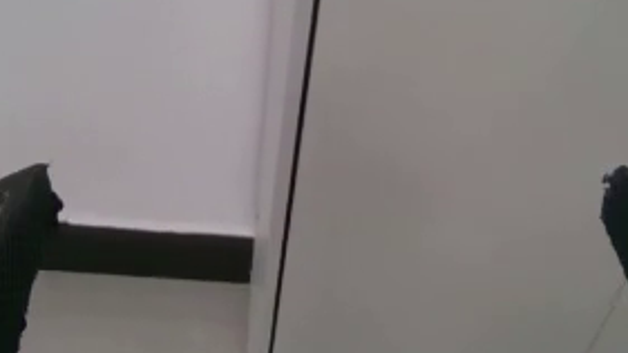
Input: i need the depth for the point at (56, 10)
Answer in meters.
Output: 0.573 m
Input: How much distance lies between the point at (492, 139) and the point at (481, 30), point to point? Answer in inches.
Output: 2.5 in
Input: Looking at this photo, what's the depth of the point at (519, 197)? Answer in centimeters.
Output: 41.0 cm
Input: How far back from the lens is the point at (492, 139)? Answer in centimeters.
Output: 38.4 cm
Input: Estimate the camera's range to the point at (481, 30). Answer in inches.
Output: 13.7 in
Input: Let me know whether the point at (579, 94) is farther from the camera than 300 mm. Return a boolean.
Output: true
